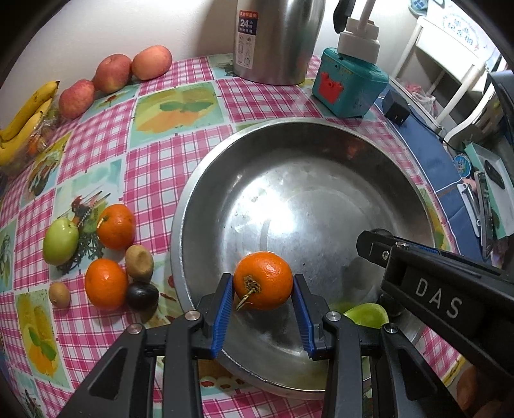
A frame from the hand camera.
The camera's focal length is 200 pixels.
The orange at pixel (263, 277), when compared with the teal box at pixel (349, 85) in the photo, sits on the left.
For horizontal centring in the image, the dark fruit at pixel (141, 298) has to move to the right.
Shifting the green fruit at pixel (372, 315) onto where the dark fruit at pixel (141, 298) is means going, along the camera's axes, 16 centimetres left, 1 centimetre up and 0 centimetres back.
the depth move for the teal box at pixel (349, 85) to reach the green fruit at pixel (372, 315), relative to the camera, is closer
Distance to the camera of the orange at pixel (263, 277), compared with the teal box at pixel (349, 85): closer.
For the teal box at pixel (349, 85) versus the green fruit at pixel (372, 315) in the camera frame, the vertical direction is up.
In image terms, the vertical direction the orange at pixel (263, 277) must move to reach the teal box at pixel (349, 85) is up.
